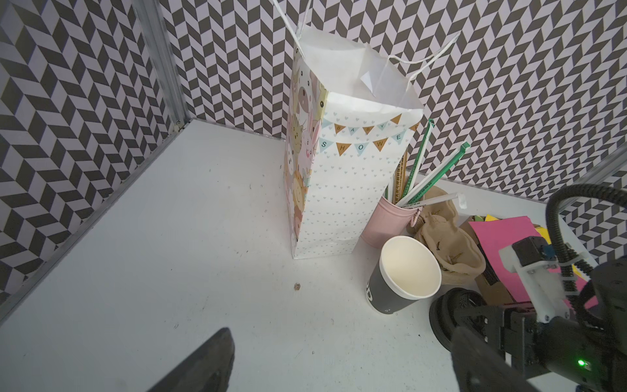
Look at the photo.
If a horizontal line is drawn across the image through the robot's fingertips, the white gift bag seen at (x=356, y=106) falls above it.
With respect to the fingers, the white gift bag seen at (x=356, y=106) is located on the right.
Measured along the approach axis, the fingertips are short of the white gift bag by 17 centimeters.
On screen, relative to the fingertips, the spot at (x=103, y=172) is higher.
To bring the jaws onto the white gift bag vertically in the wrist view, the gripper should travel 8 centimeters up.
